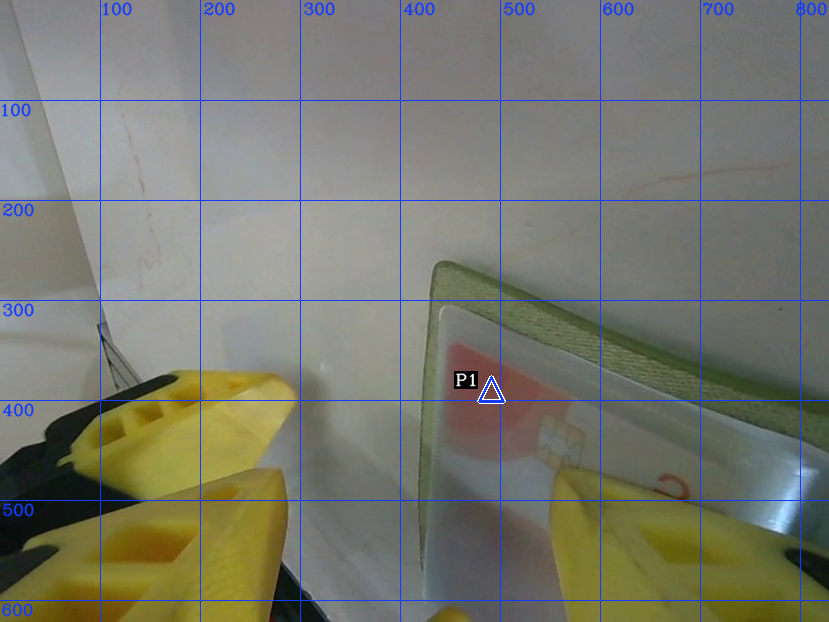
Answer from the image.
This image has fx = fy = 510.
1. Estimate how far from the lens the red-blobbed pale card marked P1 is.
Approximately 10.4 cm.
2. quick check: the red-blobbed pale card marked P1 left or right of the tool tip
Right.
